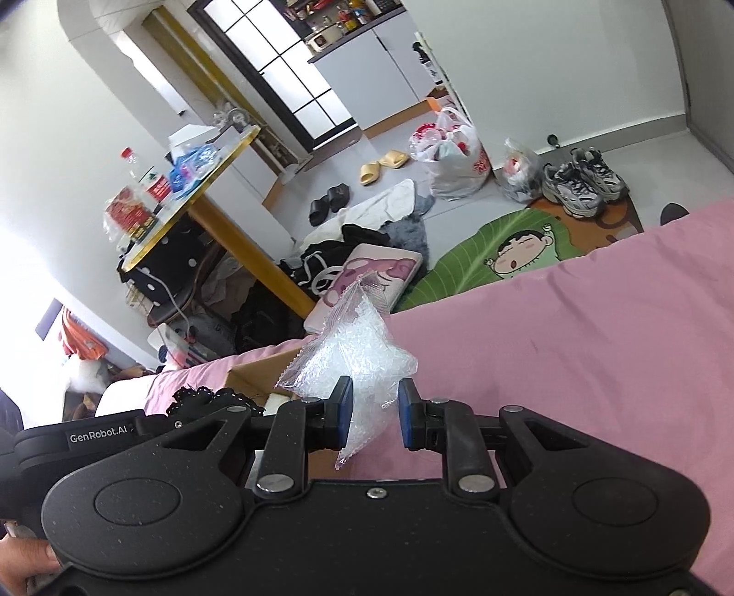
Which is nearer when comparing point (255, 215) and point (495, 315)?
point (495, 315)

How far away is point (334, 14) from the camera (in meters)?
1.810

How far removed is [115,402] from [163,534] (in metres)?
1.217

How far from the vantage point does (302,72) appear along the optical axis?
2.315 metres

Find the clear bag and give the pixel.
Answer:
(355, 358)

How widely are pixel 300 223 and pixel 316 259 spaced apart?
839 mm

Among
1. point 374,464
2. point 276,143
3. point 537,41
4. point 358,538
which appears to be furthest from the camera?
point 276,143

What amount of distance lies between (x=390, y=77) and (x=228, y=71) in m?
1.524

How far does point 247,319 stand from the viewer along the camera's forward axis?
1294mm

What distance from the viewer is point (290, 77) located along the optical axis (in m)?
2.356

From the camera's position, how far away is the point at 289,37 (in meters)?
2.060

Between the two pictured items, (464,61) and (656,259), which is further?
(464,61)

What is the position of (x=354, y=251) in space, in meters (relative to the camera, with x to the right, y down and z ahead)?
(-0.084, -0.190, 1.246)

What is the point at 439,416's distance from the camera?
9.5 centimetres

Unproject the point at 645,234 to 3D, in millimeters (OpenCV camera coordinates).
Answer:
(287, -73, 276)

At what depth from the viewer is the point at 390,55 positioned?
1.773 metres

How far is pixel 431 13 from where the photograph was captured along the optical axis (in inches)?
29.45

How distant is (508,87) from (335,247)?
880 mm
